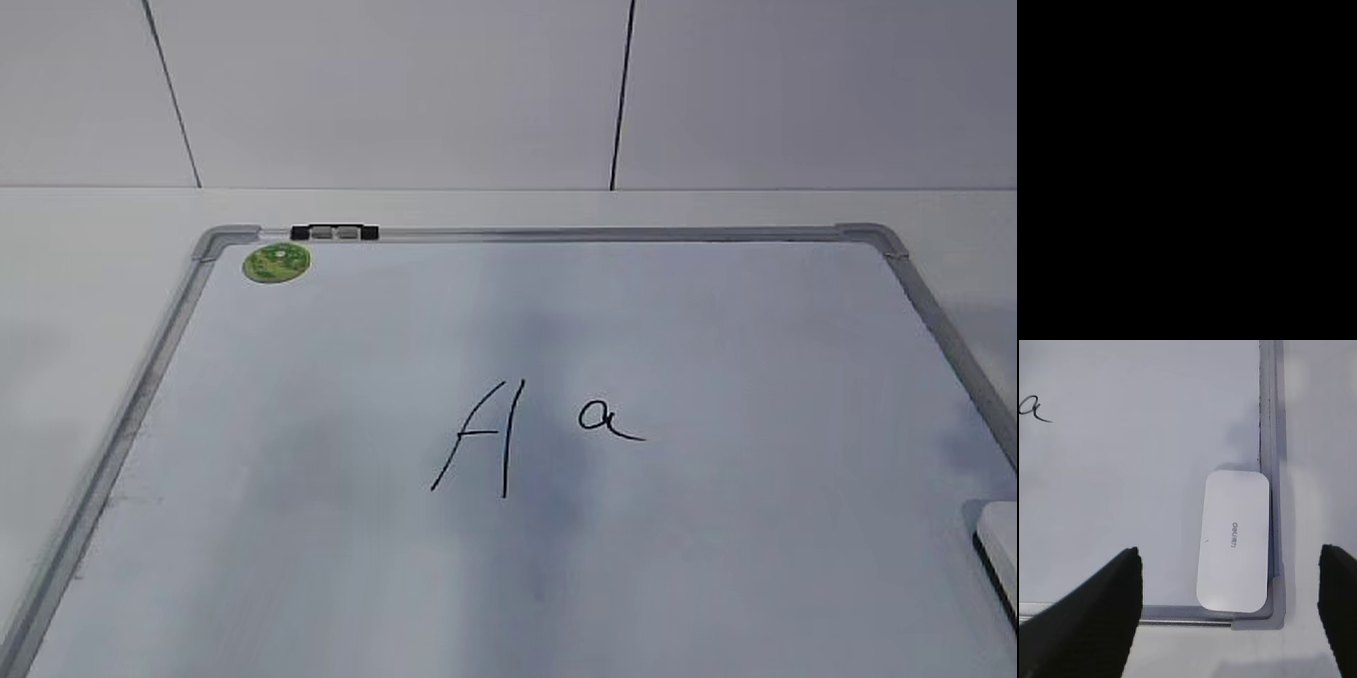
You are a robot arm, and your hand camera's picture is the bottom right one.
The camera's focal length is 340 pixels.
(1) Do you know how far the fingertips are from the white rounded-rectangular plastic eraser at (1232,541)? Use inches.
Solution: About 7.4 in from the white rounded-rectangular plastic eraser at (1232,541).
